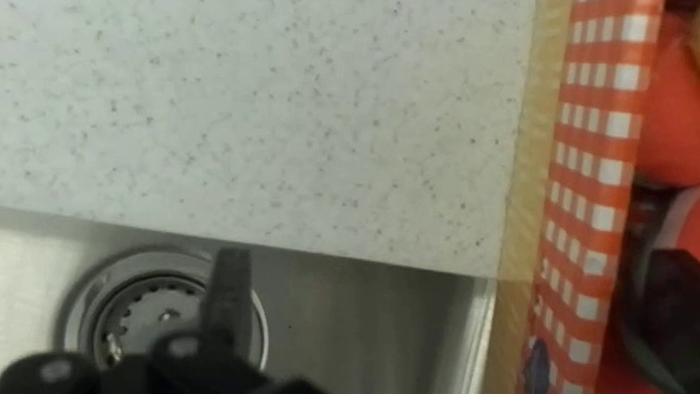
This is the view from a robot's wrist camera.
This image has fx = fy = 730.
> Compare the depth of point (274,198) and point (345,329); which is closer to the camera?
Point (274,198)
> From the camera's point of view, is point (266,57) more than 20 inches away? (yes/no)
No
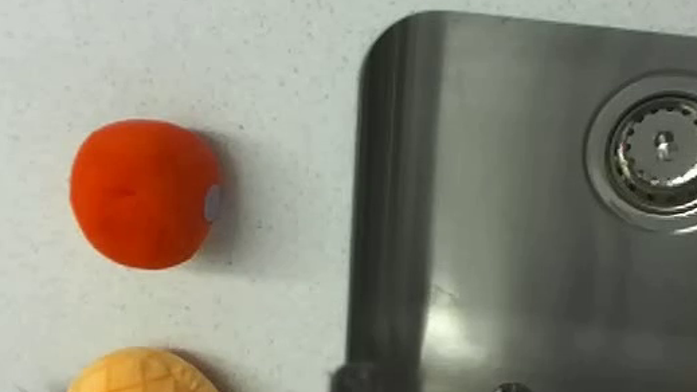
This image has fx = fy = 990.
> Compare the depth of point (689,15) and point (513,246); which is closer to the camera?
Point (689,15)
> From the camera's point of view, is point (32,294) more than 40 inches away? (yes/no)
No
